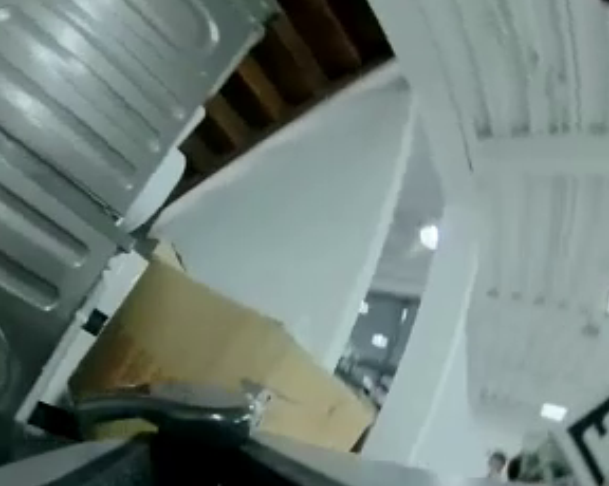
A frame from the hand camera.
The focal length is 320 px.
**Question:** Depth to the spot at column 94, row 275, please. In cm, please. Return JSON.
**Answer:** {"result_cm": 47.8}

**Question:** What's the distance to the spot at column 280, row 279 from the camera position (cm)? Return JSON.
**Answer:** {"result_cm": 138.1}

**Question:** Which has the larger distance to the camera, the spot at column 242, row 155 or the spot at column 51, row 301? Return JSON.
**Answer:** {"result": "spot at column 242, row 155"}

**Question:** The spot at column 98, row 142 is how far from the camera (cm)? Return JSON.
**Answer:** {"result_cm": 47.7}

